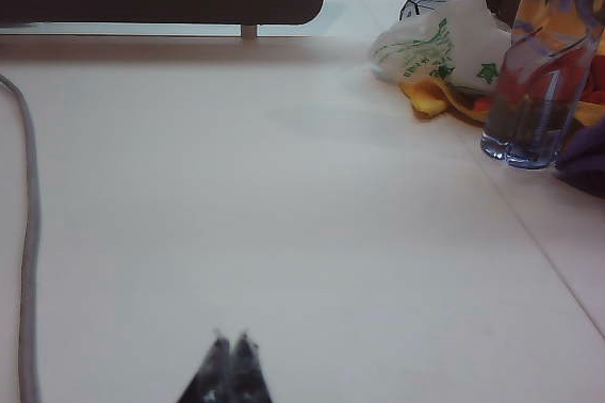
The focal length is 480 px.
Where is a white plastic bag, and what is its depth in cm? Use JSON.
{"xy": [456, 44], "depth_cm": 44.2}
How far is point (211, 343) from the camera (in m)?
0.258
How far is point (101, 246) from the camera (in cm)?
32.4
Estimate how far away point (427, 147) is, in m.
0.421
